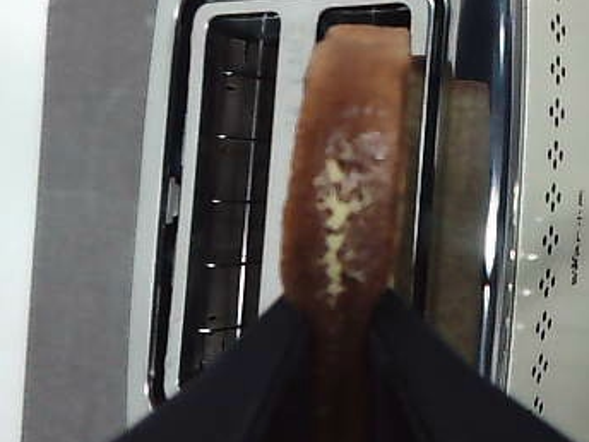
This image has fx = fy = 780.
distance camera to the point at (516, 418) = 3 in
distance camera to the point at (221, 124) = 12 in
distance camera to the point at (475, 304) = 9 in
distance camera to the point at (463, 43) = 9 in
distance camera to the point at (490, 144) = 9 in
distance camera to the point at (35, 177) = 26 in
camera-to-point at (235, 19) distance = 12 in
